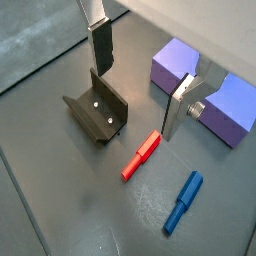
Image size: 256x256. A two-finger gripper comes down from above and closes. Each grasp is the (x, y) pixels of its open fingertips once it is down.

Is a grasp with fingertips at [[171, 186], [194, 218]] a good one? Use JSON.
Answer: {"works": true}

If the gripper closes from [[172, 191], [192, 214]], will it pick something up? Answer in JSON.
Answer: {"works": true}

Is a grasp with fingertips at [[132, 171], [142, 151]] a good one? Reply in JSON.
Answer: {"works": false, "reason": "too_narrow"}

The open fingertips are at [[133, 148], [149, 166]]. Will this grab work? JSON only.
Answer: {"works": true}

